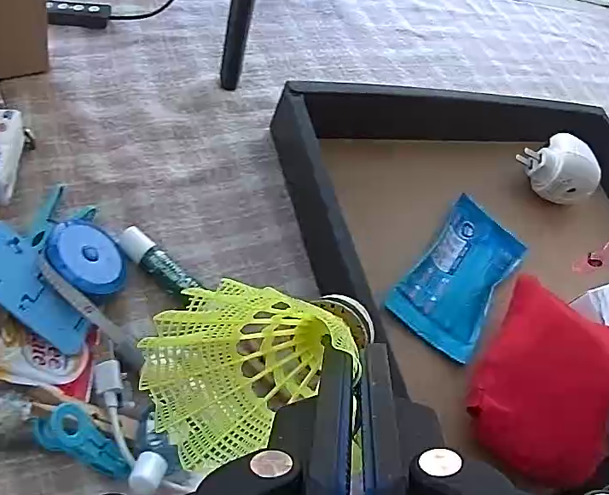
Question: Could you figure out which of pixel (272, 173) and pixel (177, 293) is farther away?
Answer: pixel (272, 173)

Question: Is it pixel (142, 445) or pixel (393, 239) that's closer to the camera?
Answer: pixel (142, 445)

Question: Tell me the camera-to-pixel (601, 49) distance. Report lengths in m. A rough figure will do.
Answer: 0.68

